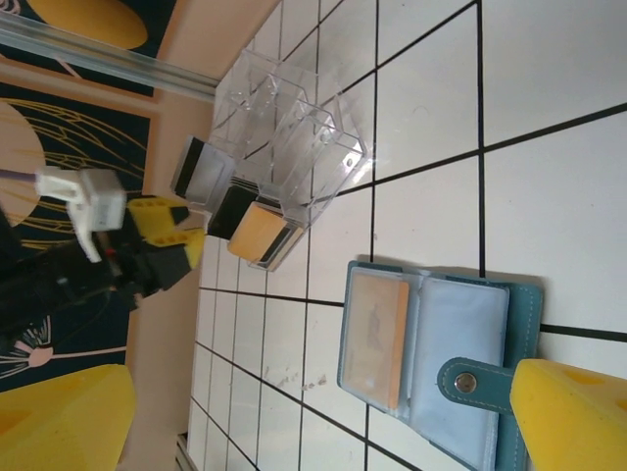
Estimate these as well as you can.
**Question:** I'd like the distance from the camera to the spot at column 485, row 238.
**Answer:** 22.3 centimetres

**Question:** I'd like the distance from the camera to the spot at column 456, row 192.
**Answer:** 24.4 centimetres

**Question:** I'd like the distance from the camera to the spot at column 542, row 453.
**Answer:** 8.2 centimetres

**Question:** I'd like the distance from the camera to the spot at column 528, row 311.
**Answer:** 19.2 centimetres

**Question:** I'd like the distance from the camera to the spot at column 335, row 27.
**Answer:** 39.2 centimetres

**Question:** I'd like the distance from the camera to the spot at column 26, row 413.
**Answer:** 6.8 centimetres

